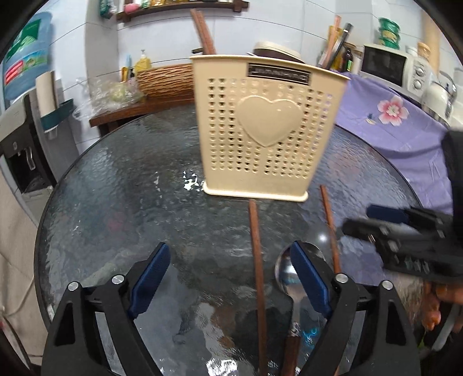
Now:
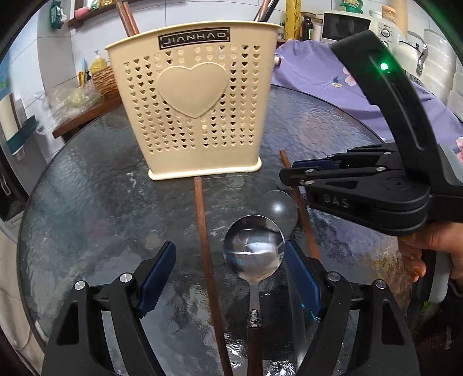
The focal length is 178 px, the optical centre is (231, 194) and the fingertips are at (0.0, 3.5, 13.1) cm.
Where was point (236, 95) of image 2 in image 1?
[304, 133]
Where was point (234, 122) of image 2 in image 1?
[295, 157]
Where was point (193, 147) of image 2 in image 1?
[254, 171]
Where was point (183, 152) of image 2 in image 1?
[244, 174]
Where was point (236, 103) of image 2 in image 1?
[302, 141]
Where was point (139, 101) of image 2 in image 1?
[215, 119]
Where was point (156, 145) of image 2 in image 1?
[220, 163]
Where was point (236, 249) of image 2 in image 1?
[288, 269]
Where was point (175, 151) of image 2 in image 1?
[236, 172]
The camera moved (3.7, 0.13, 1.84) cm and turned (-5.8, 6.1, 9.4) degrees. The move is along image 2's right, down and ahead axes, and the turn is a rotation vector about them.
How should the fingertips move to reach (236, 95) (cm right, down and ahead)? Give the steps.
Same point in image 1: (304, 133)
Lens distortion: too large to triangulate
Estimated depth ≈ 13.2 cm
Right of the camera ≈ 0.4 cm
Down from the camera ≈ -8.3 cm
Offset = (right, down, depth) - fingertips = (0.4, -8.3, 13.2) - (0.0, 3.5, 13.1) = (0.4, -11.8, 0.1) cm
Would the fingertips close on that exact spot? no
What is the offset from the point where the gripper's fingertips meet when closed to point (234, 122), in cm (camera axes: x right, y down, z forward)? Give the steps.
Same point in image 1: (295, 157)
Lens distortion: too large to triangulate
Estimated depth ≈ 15.7 cm
Right of the camera ≈ 0.3 cm
Down from the camera ≈ -6.7 cm
Offset = (right, down, depth) - fingertips = (0.3, -6.7, 15.7) - (0.0, 3.5, 13.1) = (0.3, -10.2, 2.6) cm
Would the fingertips close on that exact spot? no
